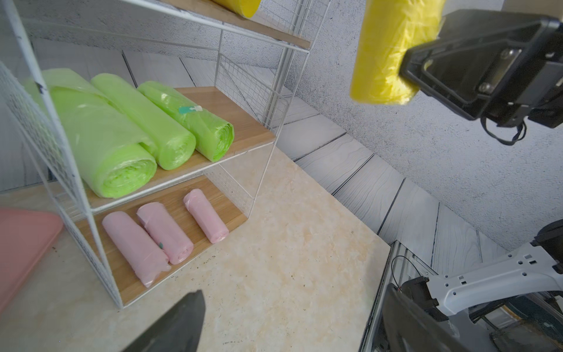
displacement to the yellow roll seen at (401, 23), fingertip origin, gripper axes
Report lengths in metres.
right: 0.076, up: 0.119, forward: 0.102
How far apart are the fingertips and the stickered green roll seen at (214, 131)? Report lengths in metres. Leave out the unit.
0.216
